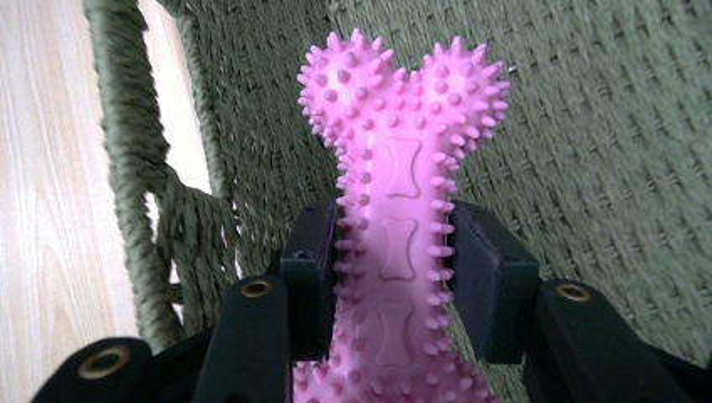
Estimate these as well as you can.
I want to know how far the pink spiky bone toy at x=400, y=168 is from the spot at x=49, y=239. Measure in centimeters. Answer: 26.3 cm.
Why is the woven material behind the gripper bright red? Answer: The woven material isn't red; it's a dull grayish green.
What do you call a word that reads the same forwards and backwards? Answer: It's called a palindrome.
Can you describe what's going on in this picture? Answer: A black gripper is holding a pink, bone-shaped toy covered in little spikes. Behind it is a green woven surface with a thick rope-like edge, and a pale wood-grain surface shows on the left.
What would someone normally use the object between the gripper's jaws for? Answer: It looks like a chew toy, normally given to a dog to gnaw and play with.
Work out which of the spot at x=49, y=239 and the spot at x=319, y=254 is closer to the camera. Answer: The spot at x=319, y=254.
